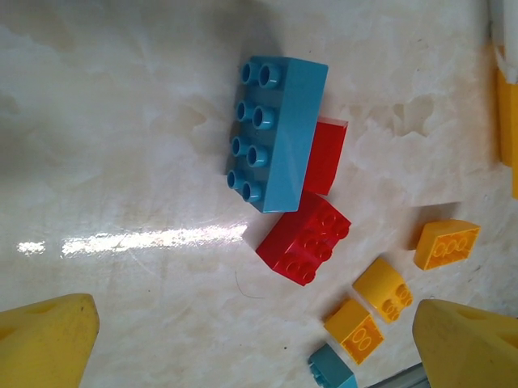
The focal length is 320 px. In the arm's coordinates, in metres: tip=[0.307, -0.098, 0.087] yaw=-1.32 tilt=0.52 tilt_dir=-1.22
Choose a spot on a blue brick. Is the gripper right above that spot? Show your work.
Blue brick: at (275, 133)
Where the gripper would land: (178, 214)
Offset right in the picture ~ 0.033 m
Offset up in the picture ~ 0.042 m
Picture right, in the arm's axes = (cos(yaw), sin(yaw)) = (cos(-1.32), sin(-1.32)) = (0.248, -0.969)
Picture up, in the arm's axes = (-sin(yaw), cos(yaw)) = (0.969, 0.248)
Move = offset right * picture right + offset up * picture up = 0.033 * (0.248, -0.969) + 0.042 * (0.969, 0.248) = (0.049, -0.022) m
Target = tip + move = (0.307, -0.098) + (0.049, -0.022) = (0.356, -0.120) m
Length of the move = sqrt(0.049**2 + (-0.022)**2) = 0.054 m
Lined up (within 0.02 m)? 0.054 >= 0.02, so no
